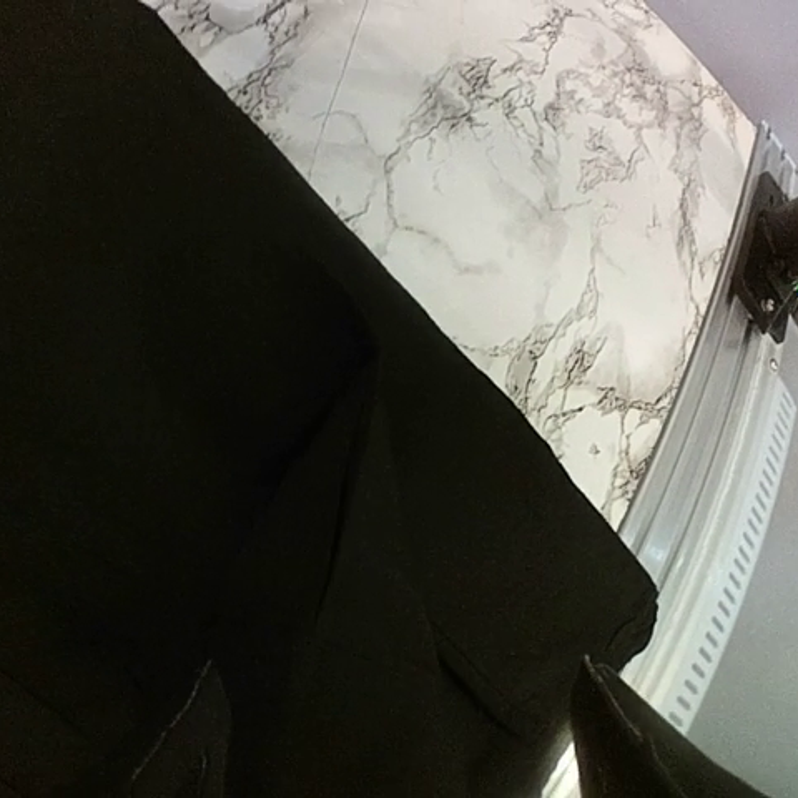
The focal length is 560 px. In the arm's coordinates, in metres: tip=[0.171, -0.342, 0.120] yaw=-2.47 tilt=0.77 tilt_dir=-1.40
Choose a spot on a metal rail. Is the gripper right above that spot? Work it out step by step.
Metal rail: at (717, 549)
Spot straight below the gripper: (282, 625)
Error right in the picture ~ 0.261 m
Error up in the picture ~ 0.011 m
Picture right, in the arm's axes = (cos(yaw), sin(yaw)) = (cos(-2.47), sin(-2.47)) = (-0.783, -0.622)
Picture up, in the arm's axes = (-sin(yaw), cos(yaw)) = (0.622, -0.783)
Move = error right * picture right + error up * picture up = 0.261 * (-0.783, -0.622) + 0.011 * (0.622, -0.783) = (-0.198, -0.171) m
Goal = tip + move = (0.171, -0.342) + (-0.198, -0.171) = (-0.027, -0.513) m
Length of the move = sqrt((-0.198)**2 + (-0.171)**2) = 0.262 m
Lined up (within 0.02 m)? 0.262 >= 0.02, so no
